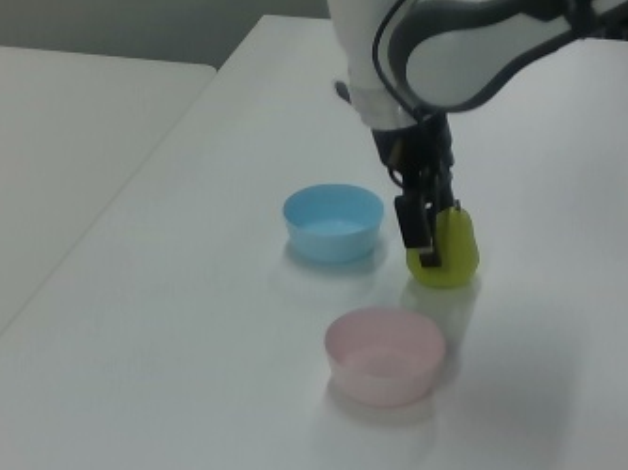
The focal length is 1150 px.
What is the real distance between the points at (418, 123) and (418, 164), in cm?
4.0
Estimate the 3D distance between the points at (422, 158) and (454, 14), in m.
0.222
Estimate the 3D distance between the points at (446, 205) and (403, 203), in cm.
14.3
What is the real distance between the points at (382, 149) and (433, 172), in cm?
6.7
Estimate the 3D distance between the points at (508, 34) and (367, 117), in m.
0.218
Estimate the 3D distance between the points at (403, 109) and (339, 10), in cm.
11.5
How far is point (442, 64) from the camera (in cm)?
94.2
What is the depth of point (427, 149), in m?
1.127
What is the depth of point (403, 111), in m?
1.092
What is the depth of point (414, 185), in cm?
115.2
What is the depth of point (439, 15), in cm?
93.7
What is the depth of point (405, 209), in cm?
113.9
